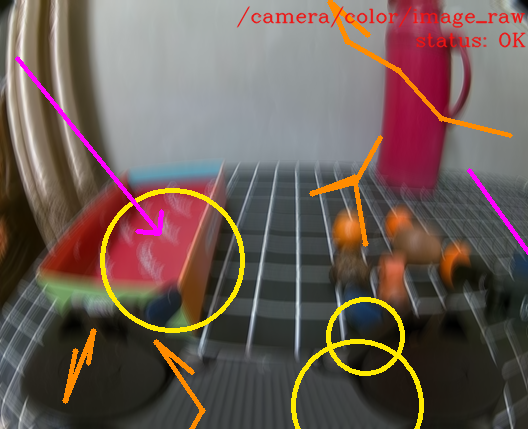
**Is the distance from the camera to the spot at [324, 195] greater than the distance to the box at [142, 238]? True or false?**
True

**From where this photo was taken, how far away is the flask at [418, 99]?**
30.4 centimeters

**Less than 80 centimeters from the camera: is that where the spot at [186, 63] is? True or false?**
True

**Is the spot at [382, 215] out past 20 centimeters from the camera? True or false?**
True

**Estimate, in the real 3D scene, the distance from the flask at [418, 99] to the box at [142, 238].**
47.4 centimeters

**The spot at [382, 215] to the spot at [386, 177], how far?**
12.9 centimeters

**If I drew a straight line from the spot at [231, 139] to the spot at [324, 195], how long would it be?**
24.2 centimeters

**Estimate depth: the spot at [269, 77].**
42.0 centimeters

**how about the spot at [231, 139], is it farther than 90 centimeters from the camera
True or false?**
False

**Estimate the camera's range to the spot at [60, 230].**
46.8 centimeters

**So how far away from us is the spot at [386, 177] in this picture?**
41.4 centimeters

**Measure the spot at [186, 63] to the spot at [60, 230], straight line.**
49.9 centimeters

